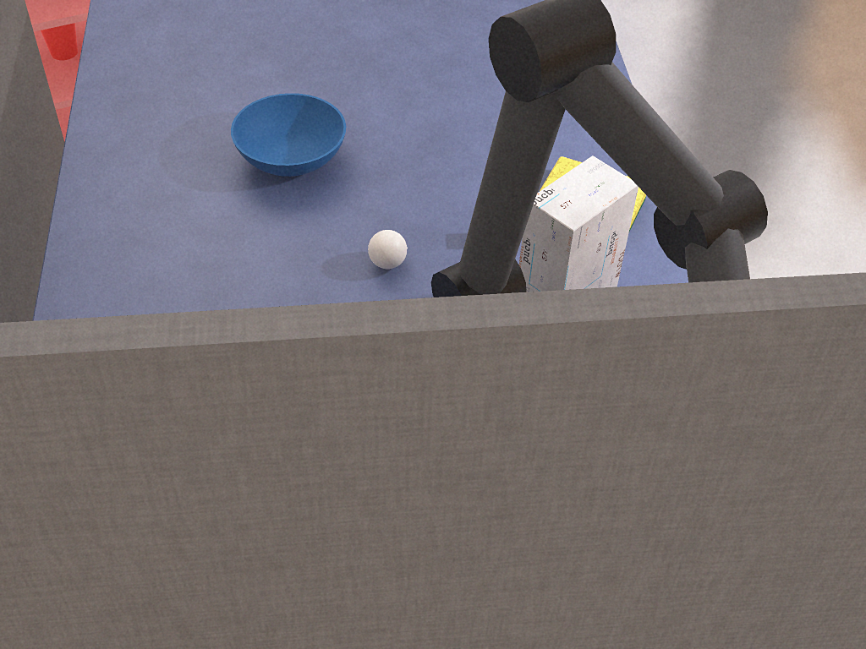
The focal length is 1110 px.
farther object (the box seen at x=578, y=230 | the spot at x=500, y=499)	the box seen at x=578, y=230
the box seen at x=578, y=230 to the ball seen at x=387, y=249 straight line	241 mm
camera range to the bowl seen at x=288, y=133	1372 mm
distance the bowl seen at x=288, y=133 to the spot at x=238, y=126	68 mm
the spot at x=557, y=256–the spot at x=598, y=233 distance	46 mm
point-to-point distance the spot at x=2, y=541–the spot at x=272, y=140	851 mm
